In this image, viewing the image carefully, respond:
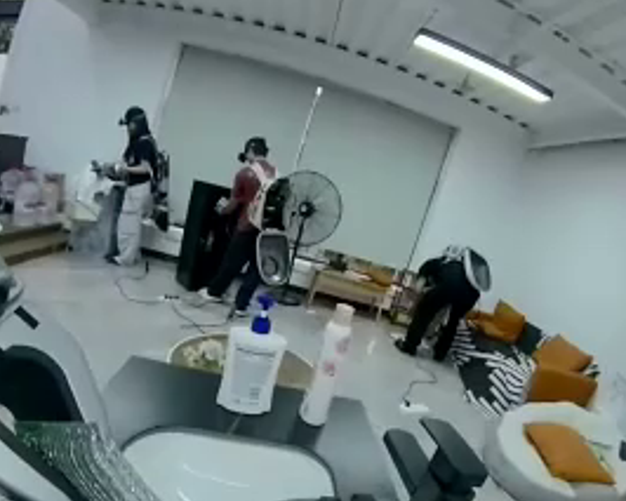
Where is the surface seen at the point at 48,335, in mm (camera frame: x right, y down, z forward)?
(-155, 42, 182)

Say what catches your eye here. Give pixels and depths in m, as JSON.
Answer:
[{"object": "basin", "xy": [217, 473], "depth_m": 0.425}]

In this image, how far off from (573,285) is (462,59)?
2156 mm

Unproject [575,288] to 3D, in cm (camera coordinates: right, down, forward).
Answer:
(236.0, 25.2, 271.9)

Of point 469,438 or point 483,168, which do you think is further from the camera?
point 483,168

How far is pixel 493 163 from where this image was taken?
4040 millimetres

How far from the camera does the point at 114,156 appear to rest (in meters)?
3.971

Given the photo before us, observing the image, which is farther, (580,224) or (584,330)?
(580,224)

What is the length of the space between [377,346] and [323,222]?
4.705ft

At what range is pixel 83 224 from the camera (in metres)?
3.418

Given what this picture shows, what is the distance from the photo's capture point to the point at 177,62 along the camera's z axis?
3.917m

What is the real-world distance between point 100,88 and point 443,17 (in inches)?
143.95

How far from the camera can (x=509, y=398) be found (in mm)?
2253

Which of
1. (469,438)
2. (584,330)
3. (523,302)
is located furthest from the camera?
(523,302)

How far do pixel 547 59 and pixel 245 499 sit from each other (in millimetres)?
3053

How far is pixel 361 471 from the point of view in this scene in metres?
0.468

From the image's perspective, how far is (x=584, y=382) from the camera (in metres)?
2.165

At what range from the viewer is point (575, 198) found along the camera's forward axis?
9.977ft
